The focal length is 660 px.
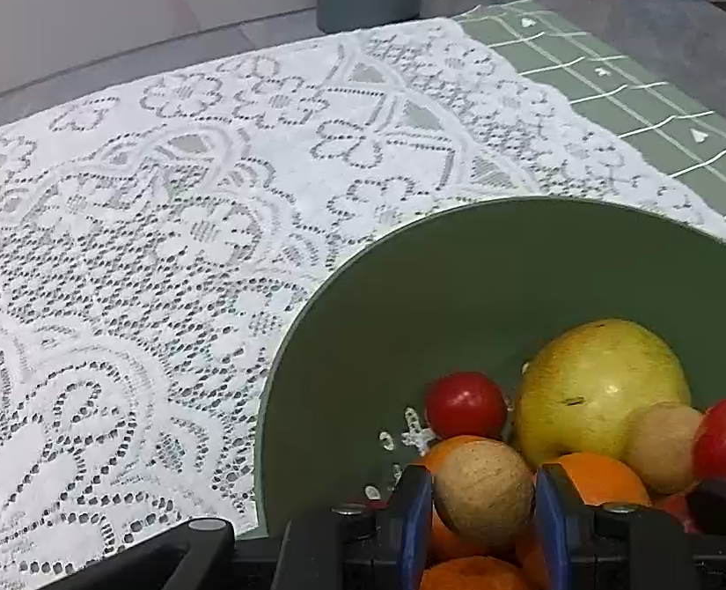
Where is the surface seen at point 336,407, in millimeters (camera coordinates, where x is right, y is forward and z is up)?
(-8, 199, -34)

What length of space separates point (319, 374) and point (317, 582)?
0.358 ft

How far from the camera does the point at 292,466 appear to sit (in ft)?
0.545

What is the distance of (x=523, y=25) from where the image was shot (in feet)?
1.743

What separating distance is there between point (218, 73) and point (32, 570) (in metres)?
0.358

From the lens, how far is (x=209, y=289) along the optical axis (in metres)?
0.303

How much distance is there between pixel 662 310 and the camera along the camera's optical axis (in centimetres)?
22.8

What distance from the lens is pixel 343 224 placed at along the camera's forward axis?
337 millimetres

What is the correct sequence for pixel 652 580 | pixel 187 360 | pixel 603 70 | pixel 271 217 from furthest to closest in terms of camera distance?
pixel 603 70, pixel 271 217, pixel 187 360, pixel 652 580

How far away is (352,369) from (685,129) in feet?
1.152

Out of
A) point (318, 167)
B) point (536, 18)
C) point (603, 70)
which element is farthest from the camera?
point (536, 18)

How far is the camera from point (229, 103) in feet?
1.391

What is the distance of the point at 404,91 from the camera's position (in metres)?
0.435

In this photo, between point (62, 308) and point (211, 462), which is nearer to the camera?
point (211, 462)

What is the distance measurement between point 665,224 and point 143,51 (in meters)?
1.442

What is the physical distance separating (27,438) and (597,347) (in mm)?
227

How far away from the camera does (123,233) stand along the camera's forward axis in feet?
1.090

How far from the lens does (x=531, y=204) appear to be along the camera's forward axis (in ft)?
0.728

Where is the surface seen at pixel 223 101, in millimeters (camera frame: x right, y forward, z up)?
(-97, 426, 129)

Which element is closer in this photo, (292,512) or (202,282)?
(292,512)

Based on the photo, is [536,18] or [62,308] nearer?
[62,308]

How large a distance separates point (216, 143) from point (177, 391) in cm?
18.1

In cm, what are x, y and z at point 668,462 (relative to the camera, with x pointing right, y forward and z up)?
(8.6, 16.8, -4.8)
